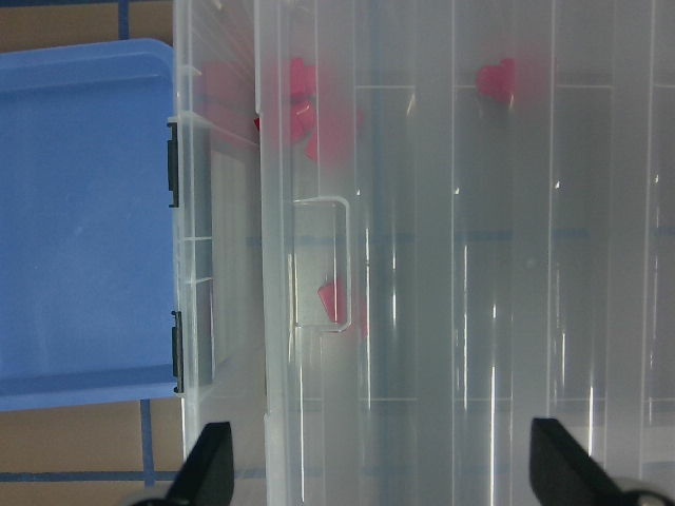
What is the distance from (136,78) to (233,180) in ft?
0.587

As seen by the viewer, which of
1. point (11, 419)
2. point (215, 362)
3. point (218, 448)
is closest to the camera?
point (218, 448)

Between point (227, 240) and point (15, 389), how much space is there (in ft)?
0.961

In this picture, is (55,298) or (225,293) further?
(55,298)

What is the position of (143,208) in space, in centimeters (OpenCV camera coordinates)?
(-19.0, -4.5, 47.4)

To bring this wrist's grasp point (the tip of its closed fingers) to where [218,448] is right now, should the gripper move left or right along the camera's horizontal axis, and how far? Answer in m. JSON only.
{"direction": "left", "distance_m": 0.045}

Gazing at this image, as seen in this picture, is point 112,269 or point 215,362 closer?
point 215,362

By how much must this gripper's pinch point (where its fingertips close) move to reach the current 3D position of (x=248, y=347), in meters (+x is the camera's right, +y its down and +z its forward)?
(-0.092, 0.023, 0.263)

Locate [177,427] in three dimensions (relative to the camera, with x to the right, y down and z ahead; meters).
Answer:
(-0.163, 0.173, 0.491)

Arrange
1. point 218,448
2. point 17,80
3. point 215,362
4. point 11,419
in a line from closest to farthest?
point 218,448
point 215,362
point 17,80
point 11,419

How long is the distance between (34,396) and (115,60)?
1.066 ft

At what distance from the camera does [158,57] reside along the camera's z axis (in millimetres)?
437

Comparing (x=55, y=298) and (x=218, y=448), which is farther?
(x=55, y=298)

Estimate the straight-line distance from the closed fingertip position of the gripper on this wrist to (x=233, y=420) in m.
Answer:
0.258

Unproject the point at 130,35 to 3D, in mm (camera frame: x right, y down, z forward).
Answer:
(-199, -208, 462)

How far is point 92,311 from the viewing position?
1.583ft

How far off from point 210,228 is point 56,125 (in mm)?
254

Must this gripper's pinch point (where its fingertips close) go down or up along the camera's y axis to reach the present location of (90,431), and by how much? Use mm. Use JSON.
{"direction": "down", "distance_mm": 121}

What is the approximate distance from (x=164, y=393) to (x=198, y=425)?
0.164m

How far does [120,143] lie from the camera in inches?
18.50

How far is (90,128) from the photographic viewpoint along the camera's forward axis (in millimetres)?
469

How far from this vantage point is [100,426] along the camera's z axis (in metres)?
0.492

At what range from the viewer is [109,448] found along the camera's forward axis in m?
0.494

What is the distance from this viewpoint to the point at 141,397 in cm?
46.2

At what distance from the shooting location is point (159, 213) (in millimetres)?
474

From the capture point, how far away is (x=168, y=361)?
48.6 centimetres

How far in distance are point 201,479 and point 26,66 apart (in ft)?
1.528
